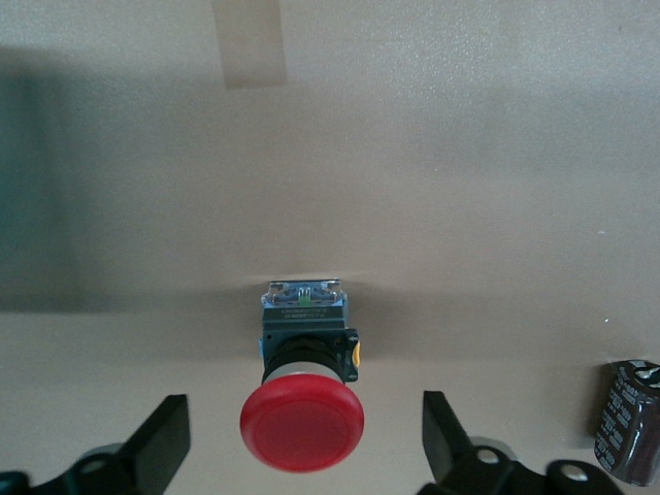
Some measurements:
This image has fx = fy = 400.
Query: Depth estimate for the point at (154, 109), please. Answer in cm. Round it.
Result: 16 cm
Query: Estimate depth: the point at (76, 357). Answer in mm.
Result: 201 mm
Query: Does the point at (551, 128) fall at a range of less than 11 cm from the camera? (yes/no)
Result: no
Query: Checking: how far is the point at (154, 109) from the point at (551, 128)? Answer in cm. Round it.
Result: 16 cm
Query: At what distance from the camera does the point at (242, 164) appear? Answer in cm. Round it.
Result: 17 cm
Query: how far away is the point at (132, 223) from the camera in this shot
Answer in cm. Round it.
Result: 17 cm
